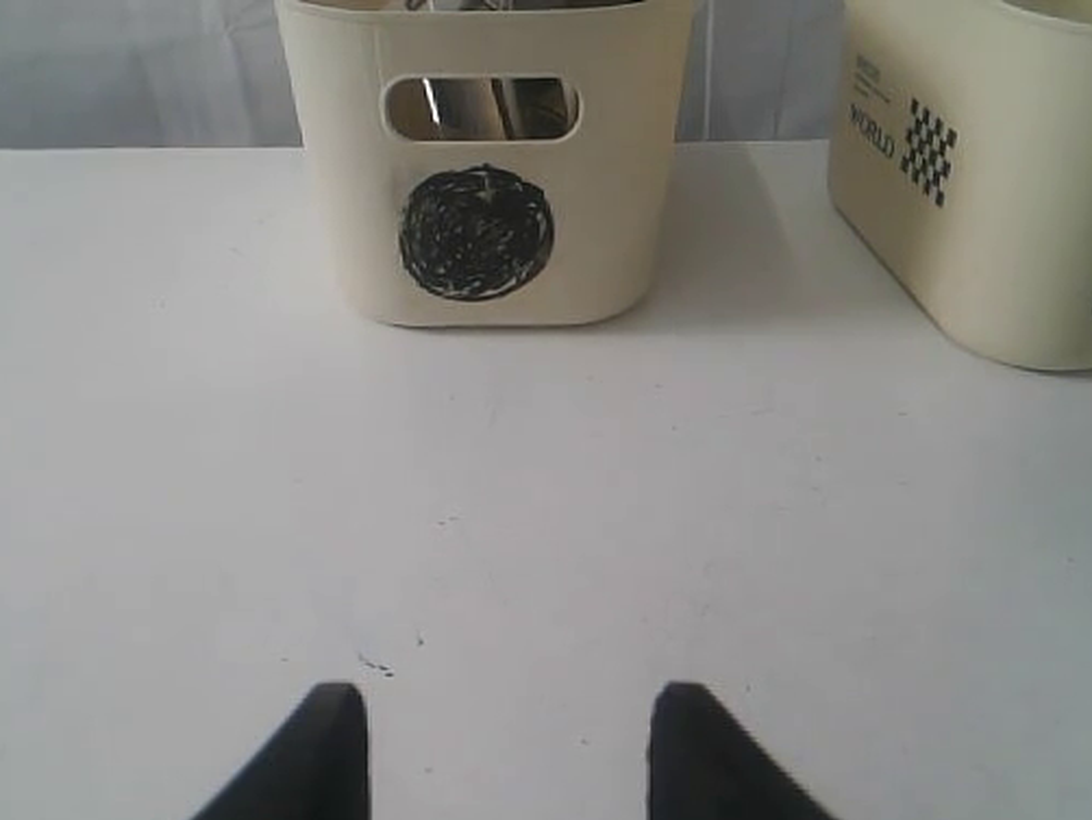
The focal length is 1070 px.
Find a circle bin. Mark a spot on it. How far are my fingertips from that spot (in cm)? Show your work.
Where the fingertips would meet: at (510, 759), depth ≈ 12.0 cm
Circle bin: at (494, 229), depth ≈ 45.9 cm
Ahead = object depth − fingertip depth = 45.9 − 12.0 = 33.9 cm
Right of the fingertips ≈ -0.2 cm
Down from the fingertips ≈ -13.7 cm
Straight-line distance = √(ahead² + right² + down²) = √(33.9² + (-0.2)² + (-13.7)²) = 36.6 cm
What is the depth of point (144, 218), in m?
0.61
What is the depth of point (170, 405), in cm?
45.7
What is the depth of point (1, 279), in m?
0.56
